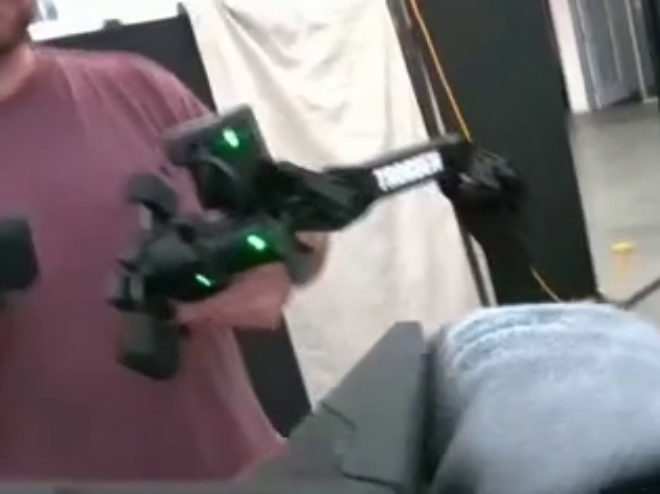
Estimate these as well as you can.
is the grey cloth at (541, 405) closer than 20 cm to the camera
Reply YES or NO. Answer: YES
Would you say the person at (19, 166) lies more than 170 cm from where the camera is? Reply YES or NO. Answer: NO
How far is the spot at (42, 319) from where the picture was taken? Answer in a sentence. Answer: The distance between the lens and the spot at (42, 319) is 69 cm.
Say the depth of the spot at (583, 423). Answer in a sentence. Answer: The camera is separated from the spot at (583, 423) by 7 cm.
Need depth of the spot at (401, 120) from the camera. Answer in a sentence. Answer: The z-distance from the camera to the spot at (401, 120) is 262 cm.
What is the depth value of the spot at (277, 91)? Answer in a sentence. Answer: The depth of the spot at (277, 91) is 235 cm.
